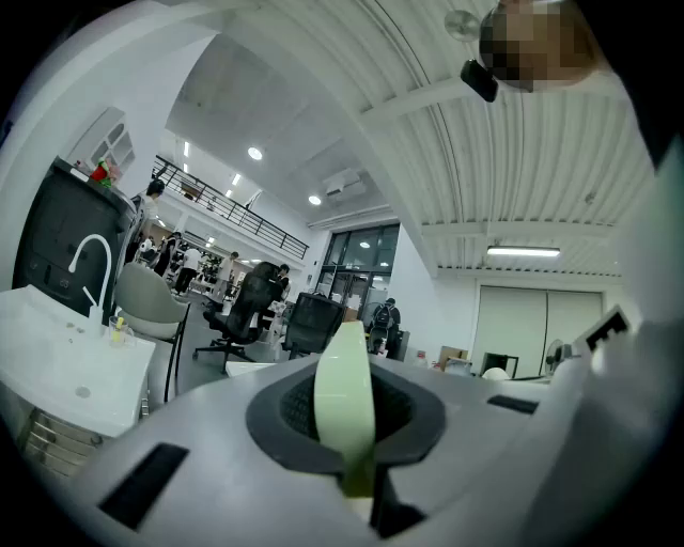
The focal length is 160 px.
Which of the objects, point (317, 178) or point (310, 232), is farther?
point (310, 232)

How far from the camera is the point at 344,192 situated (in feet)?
18.808

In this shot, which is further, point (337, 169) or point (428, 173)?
point (337, 169)

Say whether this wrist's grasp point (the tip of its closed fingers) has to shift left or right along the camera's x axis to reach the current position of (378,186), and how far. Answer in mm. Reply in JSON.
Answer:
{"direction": "right", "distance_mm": 443}

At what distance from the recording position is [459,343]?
3.000m

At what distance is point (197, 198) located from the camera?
4.090 m

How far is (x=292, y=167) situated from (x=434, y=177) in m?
5.435

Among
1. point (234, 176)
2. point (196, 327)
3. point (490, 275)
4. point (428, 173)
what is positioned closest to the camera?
point (428, 173)

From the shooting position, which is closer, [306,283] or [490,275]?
[490,275]

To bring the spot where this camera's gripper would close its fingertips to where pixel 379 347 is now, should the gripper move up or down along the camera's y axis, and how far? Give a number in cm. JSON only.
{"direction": "down", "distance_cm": 77.7}

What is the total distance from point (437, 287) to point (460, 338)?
1.338 m

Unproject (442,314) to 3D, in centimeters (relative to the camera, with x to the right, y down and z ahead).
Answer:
(248.2, 99.5, 345.0)

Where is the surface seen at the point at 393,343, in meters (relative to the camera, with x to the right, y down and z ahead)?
(1.082, 1.417, 3.018)

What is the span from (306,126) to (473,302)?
21.491 ft

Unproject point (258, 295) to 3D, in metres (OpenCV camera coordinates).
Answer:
(-0.812, 0.217, 1.488)

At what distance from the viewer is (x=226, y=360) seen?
1.257 m

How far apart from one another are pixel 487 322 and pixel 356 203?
19.070ft

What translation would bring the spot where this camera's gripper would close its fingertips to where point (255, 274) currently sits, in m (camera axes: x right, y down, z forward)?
(-0.794, -0.049, 1.296)

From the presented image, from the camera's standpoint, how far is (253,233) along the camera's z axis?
5.662 meters

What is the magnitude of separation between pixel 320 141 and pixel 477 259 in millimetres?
5427

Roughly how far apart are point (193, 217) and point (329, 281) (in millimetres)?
5455

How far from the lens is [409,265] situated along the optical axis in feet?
14.499

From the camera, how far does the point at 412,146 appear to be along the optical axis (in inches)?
53.13

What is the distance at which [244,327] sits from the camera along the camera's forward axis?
1355mm

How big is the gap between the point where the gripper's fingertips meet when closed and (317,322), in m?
1.553

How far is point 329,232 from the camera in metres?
7.184

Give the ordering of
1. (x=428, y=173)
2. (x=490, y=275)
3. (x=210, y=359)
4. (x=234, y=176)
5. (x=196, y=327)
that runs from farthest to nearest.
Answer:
(x=234, y=176), (x=490, y=275), (x=196, y=327), (x=428, y=173), (x=210, y=359)
